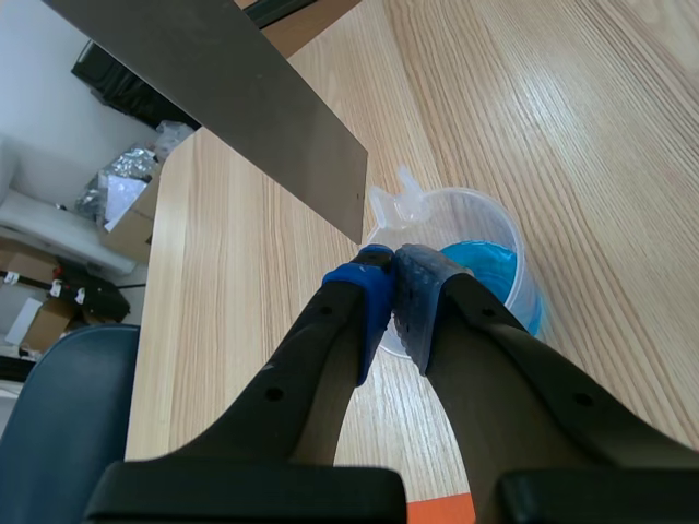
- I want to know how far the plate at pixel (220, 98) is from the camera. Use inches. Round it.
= 4
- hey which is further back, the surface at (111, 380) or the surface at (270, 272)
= surface at (111, 380)
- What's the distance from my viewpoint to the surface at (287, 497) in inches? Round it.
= 2
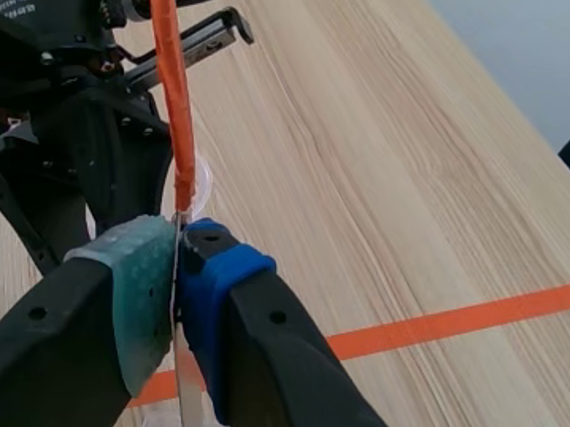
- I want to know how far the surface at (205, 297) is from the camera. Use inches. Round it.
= 4
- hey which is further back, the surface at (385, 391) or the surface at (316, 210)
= surface at (316, 210)
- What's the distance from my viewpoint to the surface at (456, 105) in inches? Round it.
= 25
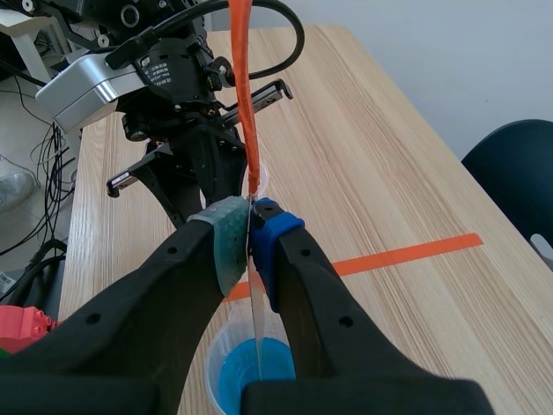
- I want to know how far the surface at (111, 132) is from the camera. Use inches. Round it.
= 23
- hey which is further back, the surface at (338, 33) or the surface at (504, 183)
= surface at (338, 33)
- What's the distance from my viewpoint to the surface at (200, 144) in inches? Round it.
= 9
